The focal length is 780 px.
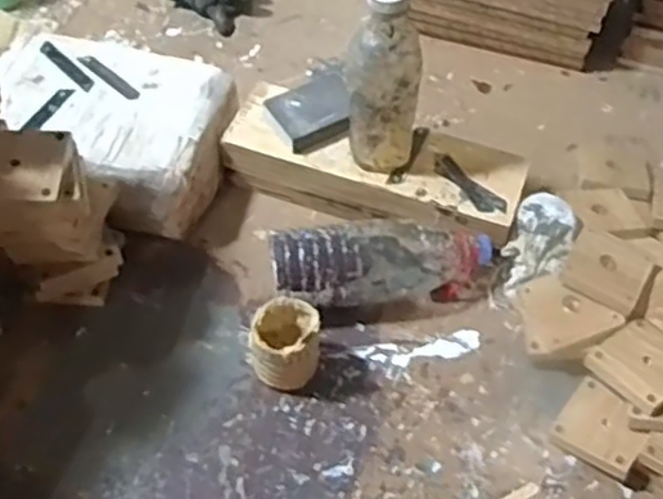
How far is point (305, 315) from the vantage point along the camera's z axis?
76.5cm

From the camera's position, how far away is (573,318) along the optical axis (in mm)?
784

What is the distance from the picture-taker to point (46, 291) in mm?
791

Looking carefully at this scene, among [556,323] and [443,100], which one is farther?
[443,100]

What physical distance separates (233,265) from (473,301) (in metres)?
0.269

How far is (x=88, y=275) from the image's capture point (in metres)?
0.802

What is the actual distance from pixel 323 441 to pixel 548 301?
27.3 centimetres

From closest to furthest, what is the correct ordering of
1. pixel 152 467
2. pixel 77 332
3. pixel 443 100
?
pixel 152 467 < pixel 77 332 < pixel 443 100

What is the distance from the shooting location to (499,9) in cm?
104.6

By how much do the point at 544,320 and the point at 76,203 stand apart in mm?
460

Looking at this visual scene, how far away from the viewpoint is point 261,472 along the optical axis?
72.4 centimetres

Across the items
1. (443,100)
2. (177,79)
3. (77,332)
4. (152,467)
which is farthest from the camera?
(443,100)

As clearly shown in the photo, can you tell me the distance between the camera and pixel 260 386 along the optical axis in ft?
2.566

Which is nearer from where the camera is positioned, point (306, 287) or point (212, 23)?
point (306, 287)

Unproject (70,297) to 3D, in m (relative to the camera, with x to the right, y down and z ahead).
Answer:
(-0.264, 0.049, 0.811)

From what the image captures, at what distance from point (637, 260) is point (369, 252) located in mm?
285

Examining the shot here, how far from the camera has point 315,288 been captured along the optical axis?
0.789 meters

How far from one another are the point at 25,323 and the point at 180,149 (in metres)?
0.238

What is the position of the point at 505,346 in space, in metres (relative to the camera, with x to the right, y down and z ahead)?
(0.186, 0.104, 0.824)

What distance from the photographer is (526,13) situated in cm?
103.9

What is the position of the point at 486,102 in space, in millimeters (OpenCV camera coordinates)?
(208, -198, 1043)

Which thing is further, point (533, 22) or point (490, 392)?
point (533, 22)

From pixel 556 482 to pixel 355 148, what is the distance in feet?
1.327
